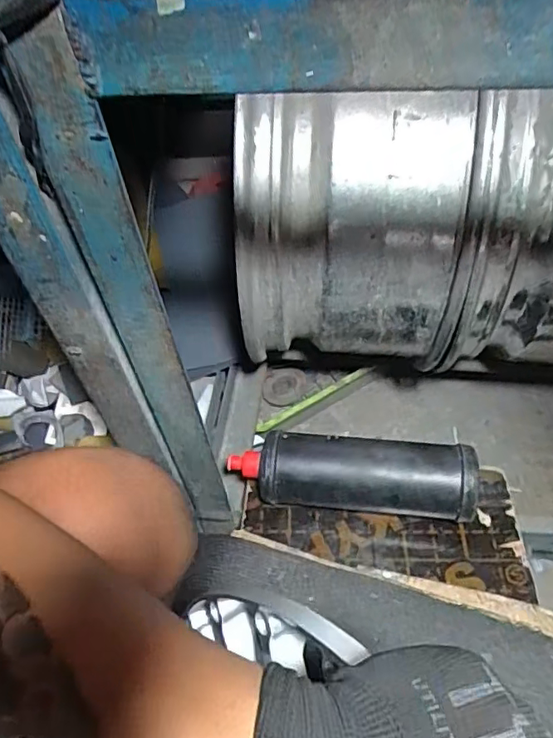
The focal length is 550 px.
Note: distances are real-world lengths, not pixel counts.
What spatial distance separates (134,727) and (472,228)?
472 millimetres

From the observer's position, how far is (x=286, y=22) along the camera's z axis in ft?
0.804

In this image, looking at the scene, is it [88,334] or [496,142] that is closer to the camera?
[88,334]

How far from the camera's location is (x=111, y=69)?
0.899 feet

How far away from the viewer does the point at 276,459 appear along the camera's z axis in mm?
610

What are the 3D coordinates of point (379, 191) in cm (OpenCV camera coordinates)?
(9.7, -16.7, 52.3)

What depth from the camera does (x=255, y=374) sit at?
85.4cm

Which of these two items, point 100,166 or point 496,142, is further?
point 496,142

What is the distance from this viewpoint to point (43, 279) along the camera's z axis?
39.6cm

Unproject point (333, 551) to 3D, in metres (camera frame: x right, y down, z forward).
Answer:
(0.063, 0.201, 0.613)

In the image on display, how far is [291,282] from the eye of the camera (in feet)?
1.977

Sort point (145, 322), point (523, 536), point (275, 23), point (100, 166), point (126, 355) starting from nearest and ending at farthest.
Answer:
point (275, 23)
point (100, 166)
point (145, 322)
point (126, 355)
point (523, 536)

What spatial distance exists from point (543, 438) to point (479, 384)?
129 mm

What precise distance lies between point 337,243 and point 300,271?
0.166 feet

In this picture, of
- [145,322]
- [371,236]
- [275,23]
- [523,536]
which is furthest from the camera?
[523,536]

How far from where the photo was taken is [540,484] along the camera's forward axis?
82.7cm

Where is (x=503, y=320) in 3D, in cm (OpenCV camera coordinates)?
(25.3, -5.4, 61.9)

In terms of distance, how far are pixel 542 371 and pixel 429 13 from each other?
70.0cm

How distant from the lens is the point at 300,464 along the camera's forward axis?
609 mm

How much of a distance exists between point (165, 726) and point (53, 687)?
4.6cm

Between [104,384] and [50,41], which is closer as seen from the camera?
[50,41]

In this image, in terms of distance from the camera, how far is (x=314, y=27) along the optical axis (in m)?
0.245

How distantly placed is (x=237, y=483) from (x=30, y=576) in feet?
1.710
